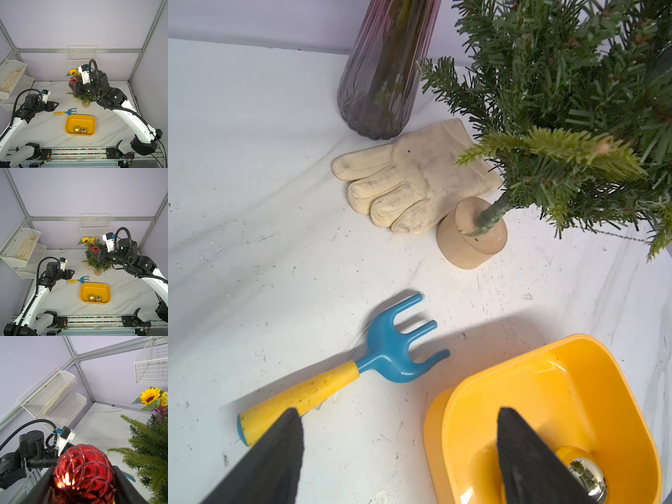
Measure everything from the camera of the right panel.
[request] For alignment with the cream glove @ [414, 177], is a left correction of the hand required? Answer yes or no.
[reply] no
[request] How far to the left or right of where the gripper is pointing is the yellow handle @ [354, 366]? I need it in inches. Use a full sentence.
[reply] The left/right gap between the gripper fingers and the yellow handle @ [354, 366] measures 1.9in to the left.
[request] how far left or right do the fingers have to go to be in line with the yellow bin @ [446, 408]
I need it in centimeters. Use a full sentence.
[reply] The left/right gap between the gripper fingers and the yellow bin @ [446, 408] measures 3.4cm to the right.
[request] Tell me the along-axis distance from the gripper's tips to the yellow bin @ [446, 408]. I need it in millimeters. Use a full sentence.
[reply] Depth-wise, along the approach, the yellow bin @ [446, 408] lies in front of the fingers by 107mm.
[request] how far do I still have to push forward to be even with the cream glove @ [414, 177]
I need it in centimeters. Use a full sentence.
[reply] The fingertips would draw even with the cream glove @ [414, 177] after a forward move of 34.6cm.
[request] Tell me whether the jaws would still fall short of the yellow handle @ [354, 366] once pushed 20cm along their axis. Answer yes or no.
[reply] no
